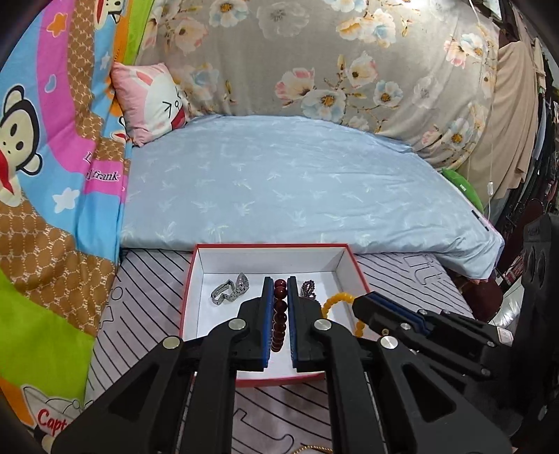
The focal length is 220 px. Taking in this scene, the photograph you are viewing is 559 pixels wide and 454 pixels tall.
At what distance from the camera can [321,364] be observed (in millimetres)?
65

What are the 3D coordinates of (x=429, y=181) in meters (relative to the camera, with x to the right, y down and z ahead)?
(0.658, -0.197, 0.759)

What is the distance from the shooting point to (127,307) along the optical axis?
24.4 cm

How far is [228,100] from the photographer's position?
0.863m

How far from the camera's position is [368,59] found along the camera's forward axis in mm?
710

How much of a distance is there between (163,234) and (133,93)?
602 millimetres

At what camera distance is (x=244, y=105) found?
0.897 metres

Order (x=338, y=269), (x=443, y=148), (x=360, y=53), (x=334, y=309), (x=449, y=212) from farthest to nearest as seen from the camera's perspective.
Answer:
(x=443, y=148) → (x=360, y=53) → (x=449, y=212) → (x=338, y=269) → (x=334, y=309)

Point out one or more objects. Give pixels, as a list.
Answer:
- dark red round-bead bracelet (280, 314)

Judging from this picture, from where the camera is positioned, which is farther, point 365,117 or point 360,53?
point 365,117

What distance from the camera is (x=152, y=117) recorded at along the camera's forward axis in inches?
23.82

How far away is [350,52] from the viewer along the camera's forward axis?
0.694 metres

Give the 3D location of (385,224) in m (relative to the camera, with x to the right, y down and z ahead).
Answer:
(0.233, -0.005, 0.431)

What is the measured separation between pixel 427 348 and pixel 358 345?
53 millimetres

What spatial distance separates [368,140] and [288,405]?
1074 mm

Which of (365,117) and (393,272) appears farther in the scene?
(365,117)

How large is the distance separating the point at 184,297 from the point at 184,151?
518 millimetres

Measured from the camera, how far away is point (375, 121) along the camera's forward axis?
97.1 centimetres
